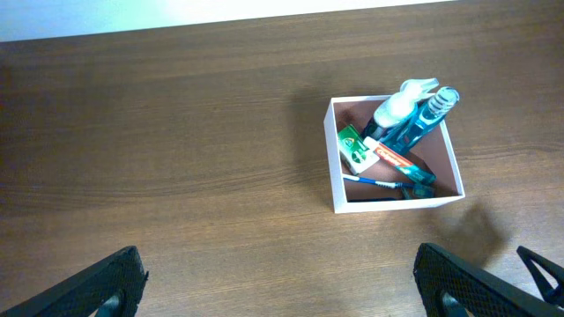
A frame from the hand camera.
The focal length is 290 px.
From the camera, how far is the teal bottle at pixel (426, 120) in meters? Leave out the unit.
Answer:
0.444
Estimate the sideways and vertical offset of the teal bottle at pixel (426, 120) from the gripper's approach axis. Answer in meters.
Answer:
0.222 right, 0.069 down
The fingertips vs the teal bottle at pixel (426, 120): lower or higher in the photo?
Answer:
lower
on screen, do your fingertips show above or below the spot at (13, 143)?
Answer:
below
